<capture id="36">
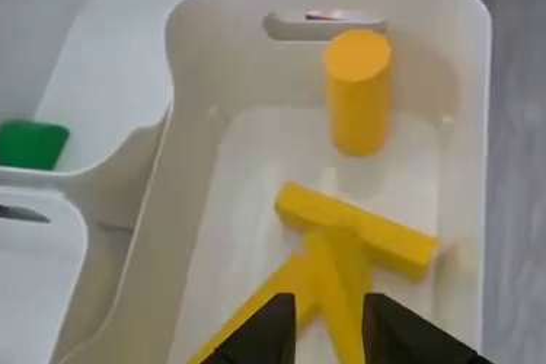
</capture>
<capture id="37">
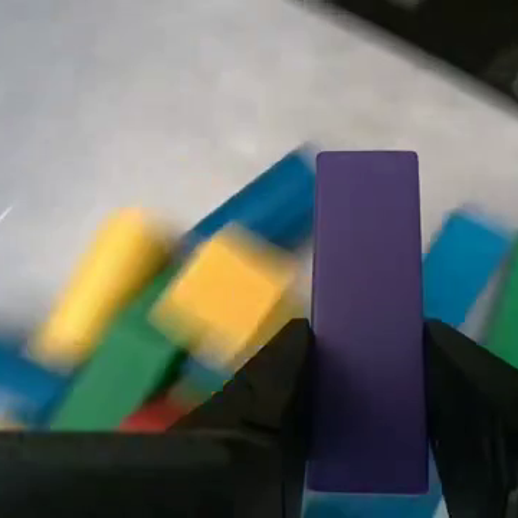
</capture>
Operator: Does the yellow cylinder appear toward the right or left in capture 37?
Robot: left
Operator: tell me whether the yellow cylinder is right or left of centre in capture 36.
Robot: right
